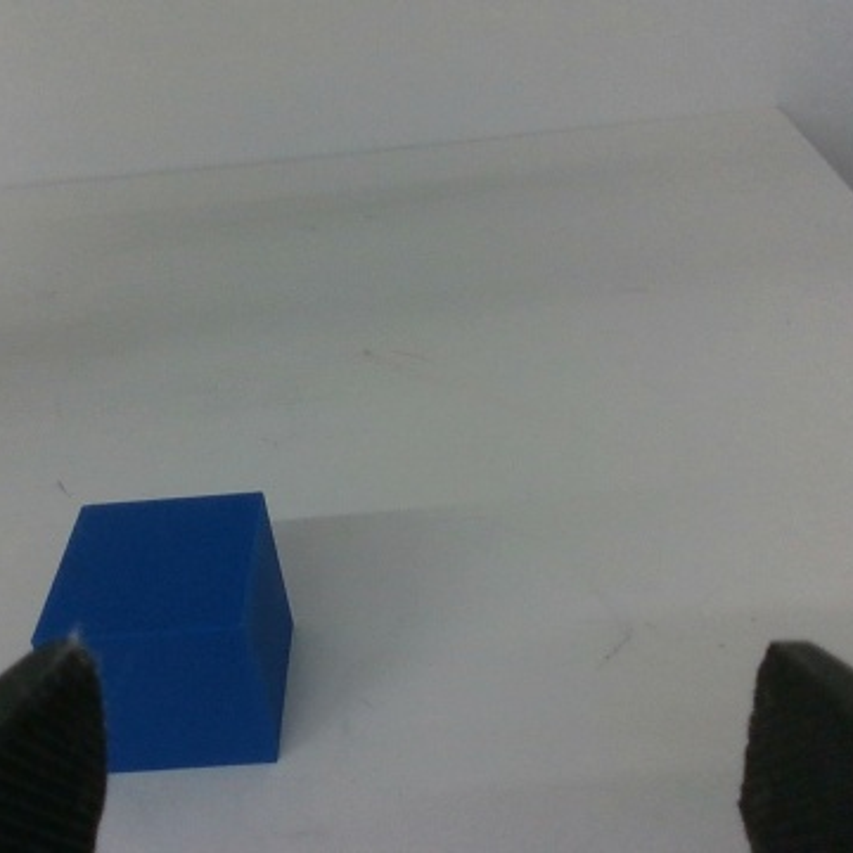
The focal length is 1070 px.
Input: Need to know: does aligning with the blue cube at pixel (169, 631) require a leftward move of the jaws? Answer yes or no.
Output: yes
Input: Depth reading at the blue cube at pixel (169, 631), in m? A rough figure will do. Tell me briefly.
Output: 0.25 meters.
